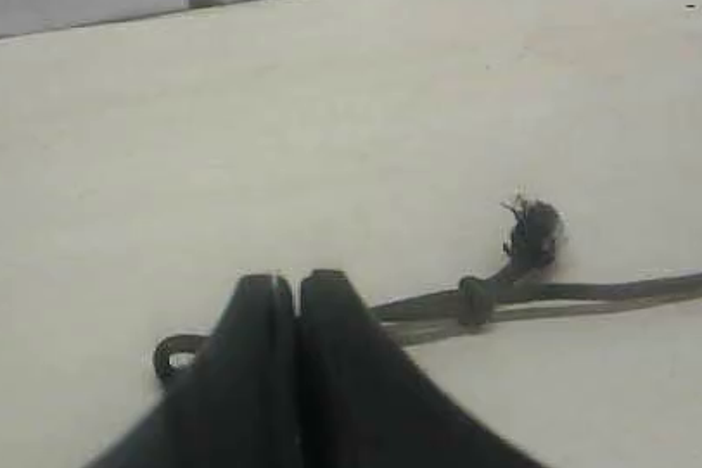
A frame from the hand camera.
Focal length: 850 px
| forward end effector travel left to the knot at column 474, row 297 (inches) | 9 |
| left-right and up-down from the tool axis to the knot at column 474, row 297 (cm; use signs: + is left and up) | (-8, -12) |
